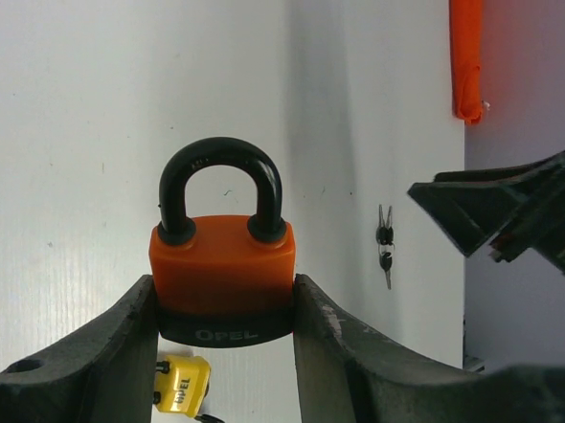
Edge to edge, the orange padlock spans 4 cm.
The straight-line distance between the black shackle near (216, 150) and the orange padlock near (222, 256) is 3 cm.
